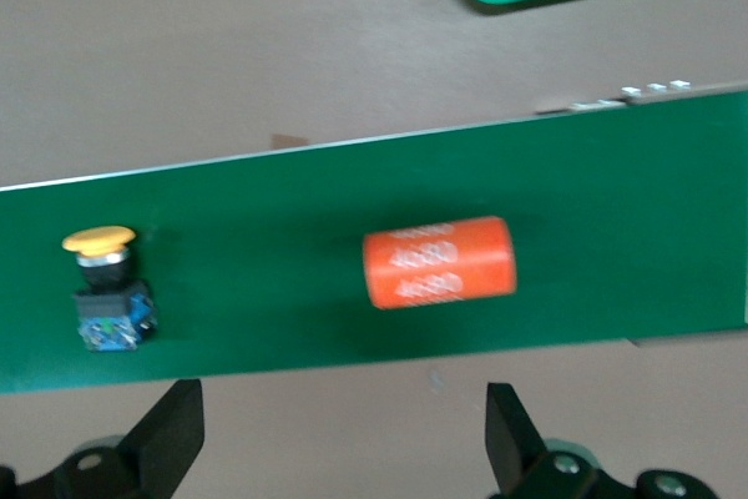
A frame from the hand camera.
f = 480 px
**Question:** What distance is the yellow-capped button at (99, 242) from the robot's fingertips? Report lengths in centimeters. Format: JSON
**Answer:** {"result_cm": 23.1}

